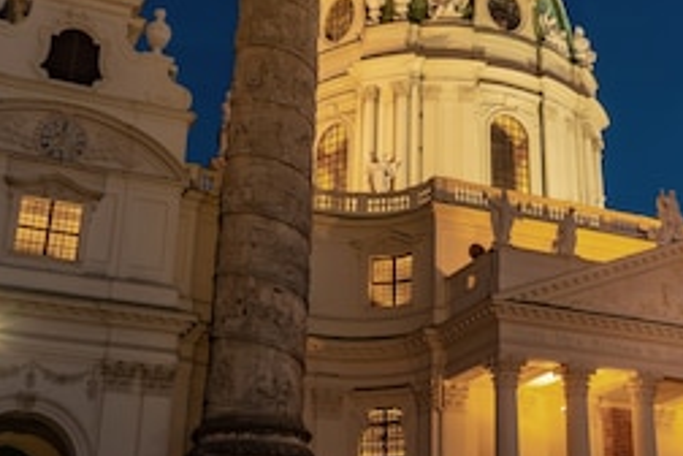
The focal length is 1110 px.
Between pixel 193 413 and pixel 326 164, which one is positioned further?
pixel 326 164

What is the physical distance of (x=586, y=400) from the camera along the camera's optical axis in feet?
93.6

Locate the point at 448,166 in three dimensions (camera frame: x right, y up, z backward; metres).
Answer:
(4.07, 2.32, -41.94)

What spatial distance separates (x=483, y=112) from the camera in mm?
43346

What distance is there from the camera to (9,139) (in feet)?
95.6

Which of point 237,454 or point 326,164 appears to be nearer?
point 237,454

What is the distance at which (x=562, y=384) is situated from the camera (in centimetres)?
3139

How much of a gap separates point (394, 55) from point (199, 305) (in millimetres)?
17212

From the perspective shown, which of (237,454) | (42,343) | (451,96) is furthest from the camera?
(451,96)

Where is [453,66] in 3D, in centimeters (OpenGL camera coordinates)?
(443, 634, -4337)

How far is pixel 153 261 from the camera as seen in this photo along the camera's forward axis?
1160 inches

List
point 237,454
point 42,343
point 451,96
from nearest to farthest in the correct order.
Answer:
1. point 237,454
2. point 42,343
3. point 451,96

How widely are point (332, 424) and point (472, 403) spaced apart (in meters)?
4.08

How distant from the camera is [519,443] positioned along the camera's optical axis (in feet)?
95.9

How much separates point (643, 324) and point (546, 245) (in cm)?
566

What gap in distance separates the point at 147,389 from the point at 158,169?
581cm

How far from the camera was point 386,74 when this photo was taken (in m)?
43.8

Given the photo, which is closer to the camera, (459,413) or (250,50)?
(250,50)

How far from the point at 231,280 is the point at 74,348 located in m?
7.25

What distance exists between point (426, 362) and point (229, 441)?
11660 millimetres

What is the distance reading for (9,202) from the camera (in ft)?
94.4

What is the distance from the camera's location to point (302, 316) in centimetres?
2323

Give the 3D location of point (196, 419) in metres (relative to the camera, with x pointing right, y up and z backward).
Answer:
(-3.71, -4.94, -29.62)
